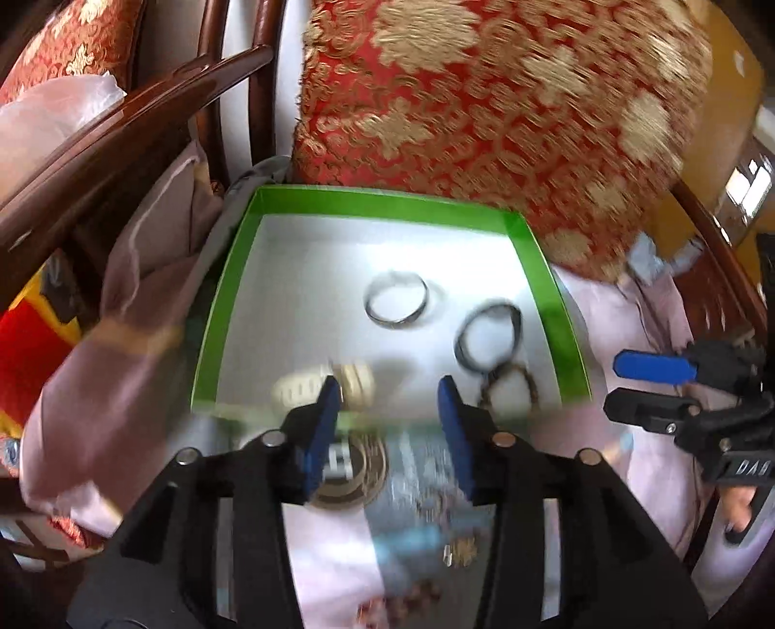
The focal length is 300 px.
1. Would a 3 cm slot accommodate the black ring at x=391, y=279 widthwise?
no
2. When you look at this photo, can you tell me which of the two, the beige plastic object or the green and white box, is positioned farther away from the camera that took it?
the green and white box
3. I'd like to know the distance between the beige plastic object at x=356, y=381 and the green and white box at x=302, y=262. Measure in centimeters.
16.0 cm
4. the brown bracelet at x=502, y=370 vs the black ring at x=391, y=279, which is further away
the black ring
